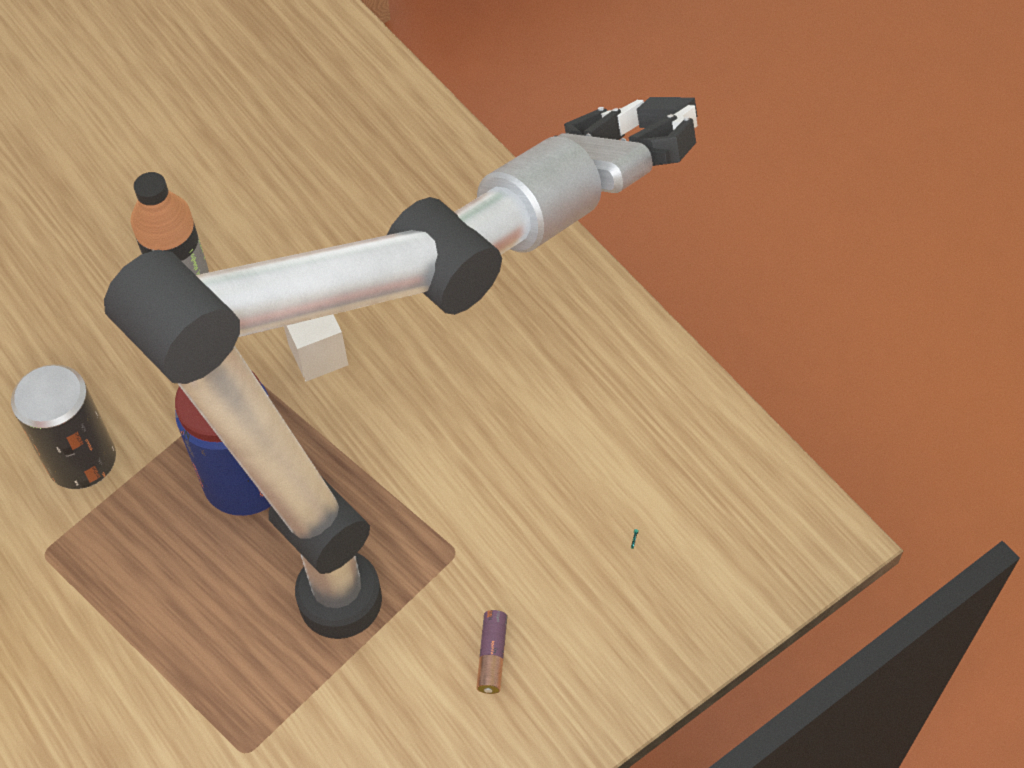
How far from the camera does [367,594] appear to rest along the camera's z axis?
1372 millimetres

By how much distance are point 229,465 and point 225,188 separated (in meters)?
0.410

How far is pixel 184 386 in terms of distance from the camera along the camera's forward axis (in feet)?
3.277

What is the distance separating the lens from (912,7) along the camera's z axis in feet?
8.812

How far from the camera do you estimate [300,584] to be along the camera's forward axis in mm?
1378

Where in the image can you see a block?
[317,346]

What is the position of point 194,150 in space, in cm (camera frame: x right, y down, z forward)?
(-34.3, -25.2, 169.3)

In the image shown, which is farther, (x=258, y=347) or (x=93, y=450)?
(x=258, y=347)

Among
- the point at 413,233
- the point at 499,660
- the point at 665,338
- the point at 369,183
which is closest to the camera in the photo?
the point at 413,233

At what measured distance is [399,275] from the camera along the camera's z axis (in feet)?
3.411

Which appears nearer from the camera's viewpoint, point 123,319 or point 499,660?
point 123,319

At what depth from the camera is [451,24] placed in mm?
2688

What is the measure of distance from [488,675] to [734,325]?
1.113 meters

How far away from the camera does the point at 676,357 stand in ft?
5.046

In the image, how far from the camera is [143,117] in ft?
5.642

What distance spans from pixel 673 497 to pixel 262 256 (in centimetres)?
49.7

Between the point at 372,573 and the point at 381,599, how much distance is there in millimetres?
31

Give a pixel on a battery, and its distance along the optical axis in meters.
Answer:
(492, 652), 1.356 meters

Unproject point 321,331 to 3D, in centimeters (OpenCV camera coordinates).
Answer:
(-18.1, -5.0, 149.3)
